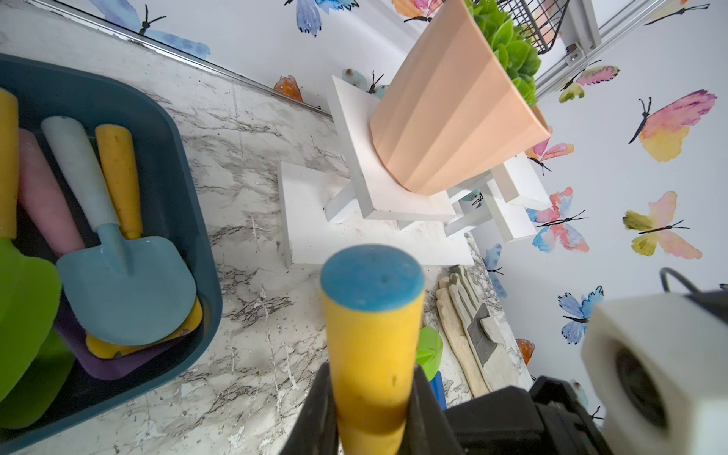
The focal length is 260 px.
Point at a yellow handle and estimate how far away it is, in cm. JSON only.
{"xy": [112, 135], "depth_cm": 23.4}
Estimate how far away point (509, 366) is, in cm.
56.1
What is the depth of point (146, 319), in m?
0.20
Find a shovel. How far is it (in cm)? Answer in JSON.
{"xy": [130, 289], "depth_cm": 20.2}
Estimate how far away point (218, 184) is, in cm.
31.5
